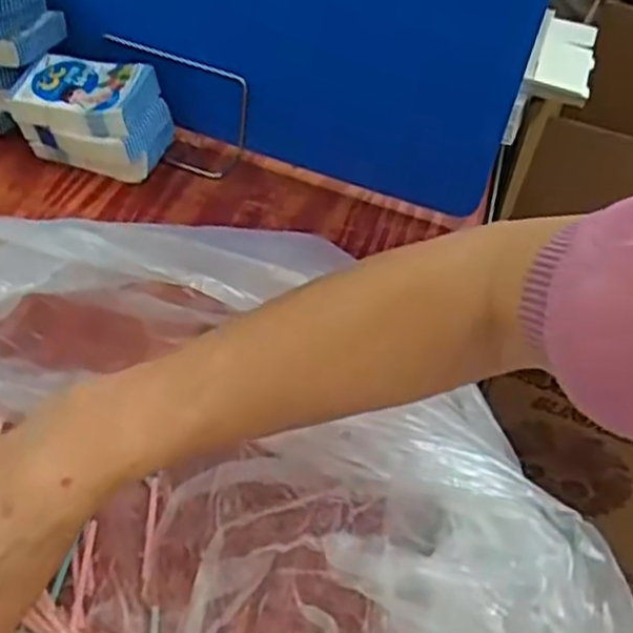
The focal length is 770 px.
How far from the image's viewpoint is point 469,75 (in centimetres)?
91.1

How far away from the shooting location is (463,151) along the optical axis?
1073 mm

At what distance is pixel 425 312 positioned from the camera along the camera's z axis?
35.4 cm

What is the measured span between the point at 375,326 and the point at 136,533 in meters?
0.185

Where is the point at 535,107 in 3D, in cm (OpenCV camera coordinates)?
(20.8, -19.8, 73.5)

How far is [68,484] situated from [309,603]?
0.441 ft

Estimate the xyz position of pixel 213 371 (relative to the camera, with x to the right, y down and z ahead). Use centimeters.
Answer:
(-4.6, 2.5, 34.7)

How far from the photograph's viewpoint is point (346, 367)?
14.02 inches

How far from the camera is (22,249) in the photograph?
0.385m

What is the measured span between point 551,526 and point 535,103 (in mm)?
455

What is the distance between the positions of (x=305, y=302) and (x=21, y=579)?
17.5 cm

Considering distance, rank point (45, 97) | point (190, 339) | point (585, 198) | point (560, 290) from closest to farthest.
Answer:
point (560, 290) → point (190, 339) → point (45, 97) → point (585, 198)

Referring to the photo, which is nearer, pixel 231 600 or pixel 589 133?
pixel 231 600

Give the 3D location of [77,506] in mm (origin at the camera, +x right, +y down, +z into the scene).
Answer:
(-104, 83, 335)

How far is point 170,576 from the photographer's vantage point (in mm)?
403

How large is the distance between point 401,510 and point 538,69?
470 mm

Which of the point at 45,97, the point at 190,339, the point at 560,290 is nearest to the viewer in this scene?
the point at 560,290

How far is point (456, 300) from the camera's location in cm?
35.6

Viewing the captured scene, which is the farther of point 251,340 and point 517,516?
point 517,516

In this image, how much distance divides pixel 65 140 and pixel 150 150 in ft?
0.231

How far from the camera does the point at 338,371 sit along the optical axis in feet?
1.168

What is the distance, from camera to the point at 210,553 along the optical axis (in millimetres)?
395

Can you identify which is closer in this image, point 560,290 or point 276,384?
point 560,290
